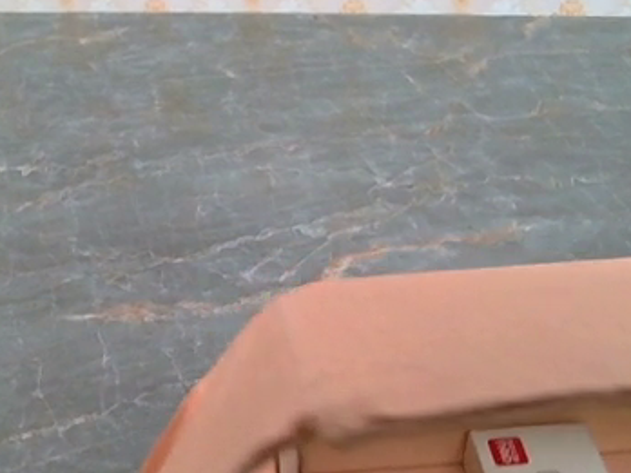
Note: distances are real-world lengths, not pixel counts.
Give me the direct distance from the spot at x=341, y=472 to the spot at x=169, y=265. -> 11.6 cm
Give me the direct distance from the spot at x=289, y=151 to the spot at x=456, y=461. -> 18.9 cm
Give me the direct distance from the spot at x=198, y=352 to the spot at x=89, y=129. -> 17.9 cm
Depth of the spot at x=325, y=149 from the viewer? -> 34.7 cm
Give me the range from the camera to the spot at x=198, y=352. -> 23.4 cm
please estimate depth for the spot at x=289, y=151 -> 34.5 cm
What depth would a depth sensor at the camera report for the spot at x=89, y=129? -> 36.5 cm
What's the depth to the spot at x=169, y=265? -> 27.3 cm
